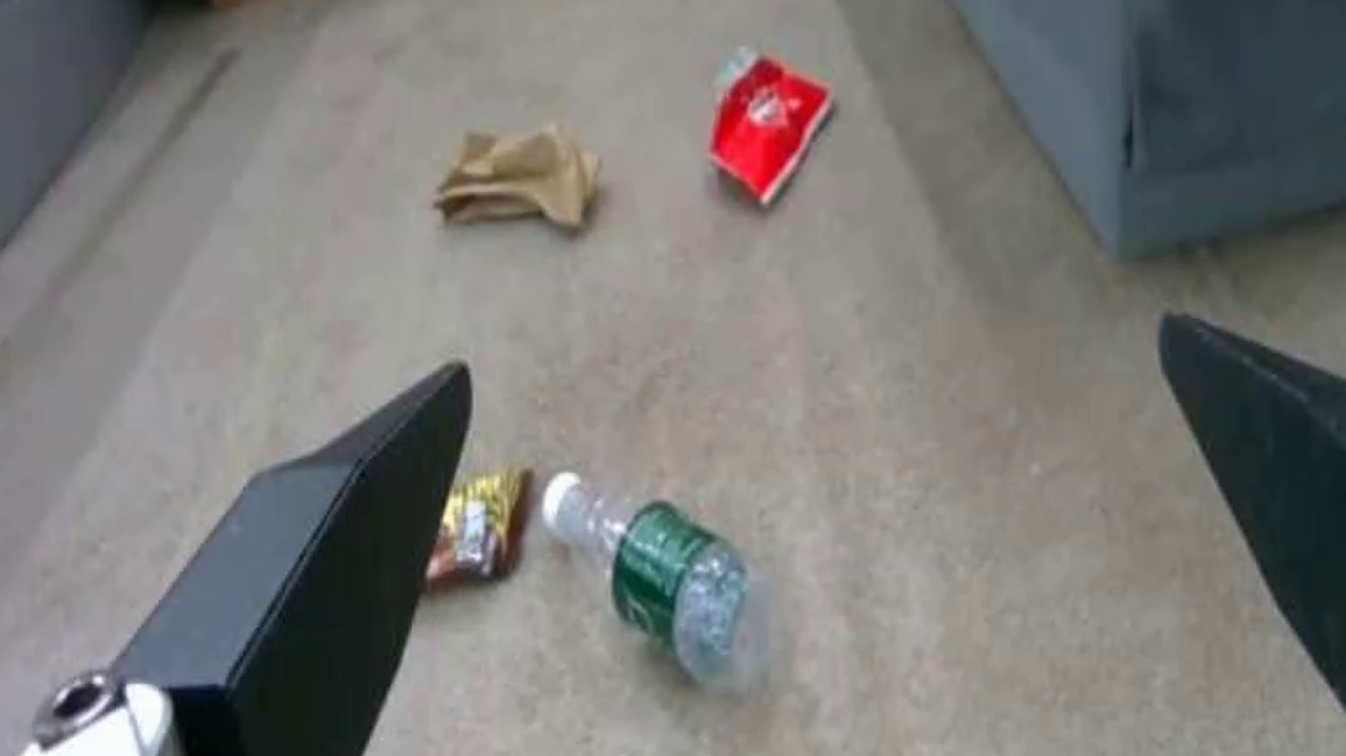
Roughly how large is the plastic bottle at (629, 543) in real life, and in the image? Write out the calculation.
True span: about 17.3 cm
Opposite edges: (551, 478), (766, 657)
Span in the image = sqrt((766 - 551)^2 + (657 - 478)^2) = 280 px
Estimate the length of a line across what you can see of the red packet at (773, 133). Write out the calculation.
True span: about 9.5 cm
Opposite edges: (718, 100), (805, 153)
Span in the image = sqrt((805 - 718)^2 + (153 - 100)^2) = 102 px
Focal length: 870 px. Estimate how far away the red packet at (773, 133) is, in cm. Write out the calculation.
Distance = focal length * true span / span in the image = 870 * 9.5 / 102 = 81.0 cm
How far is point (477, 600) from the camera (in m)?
0.580
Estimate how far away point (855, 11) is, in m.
1.071
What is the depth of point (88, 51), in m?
1.393
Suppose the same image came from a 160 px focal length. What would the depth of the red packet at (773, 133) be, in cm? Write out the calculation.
Distance = focal length * true span / span in the image = 160 * 9.5 / 102 = 14.9 cm
